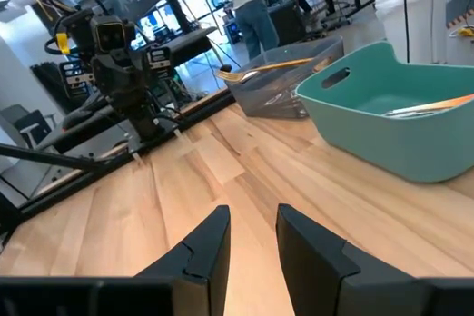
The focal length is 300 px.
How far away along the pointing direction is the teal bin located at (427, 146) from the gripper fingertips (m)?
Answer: 0.129 m.
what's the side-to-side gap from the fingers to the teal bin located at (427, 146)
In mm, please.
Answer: 149 mm right.
